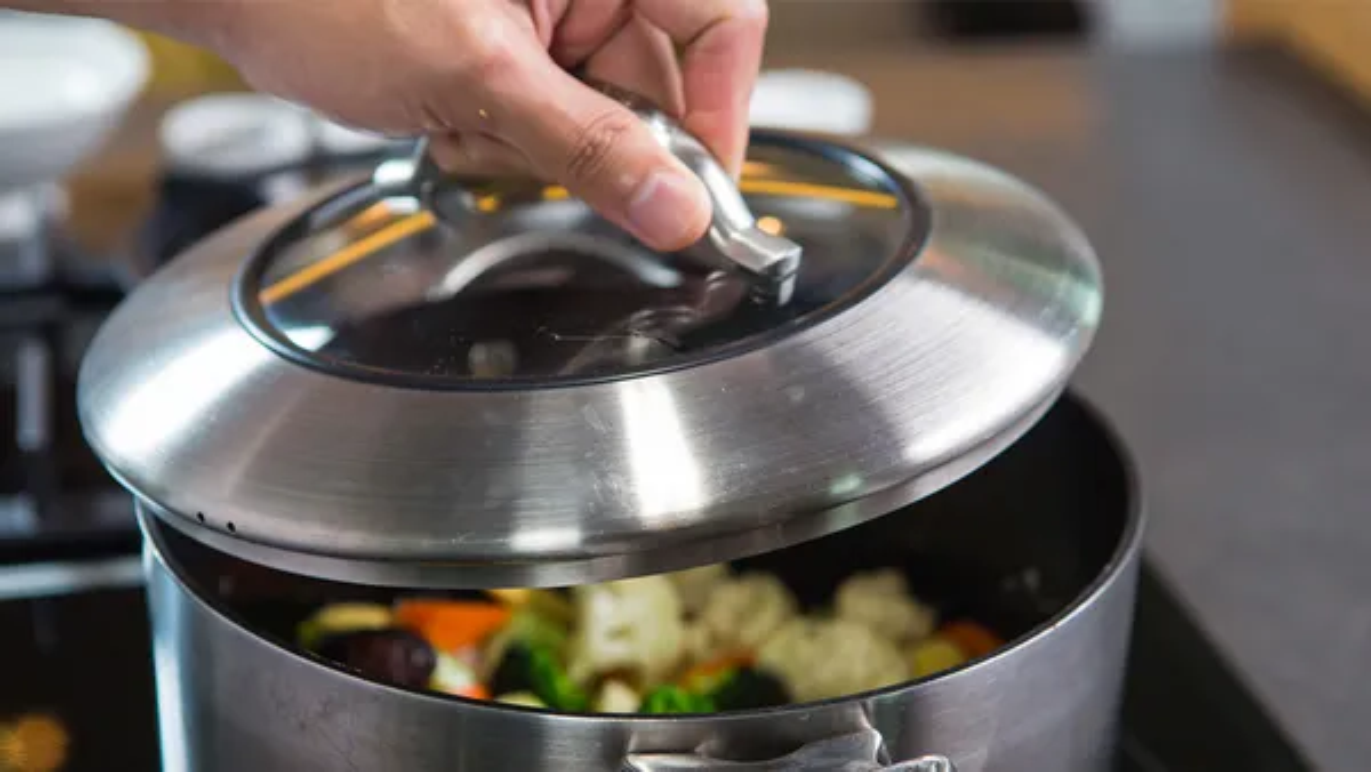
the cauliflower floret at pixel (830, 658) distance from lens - 65.2 cm
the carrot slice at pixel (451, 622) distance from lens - 69.4 cm
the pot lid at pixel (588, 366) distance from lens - 57.2 cm
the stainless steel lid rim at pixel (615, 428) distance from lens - 54.6 cm
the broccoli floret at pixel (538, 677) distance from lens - 65.1 cm
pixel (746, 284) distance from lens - 59.6 cm
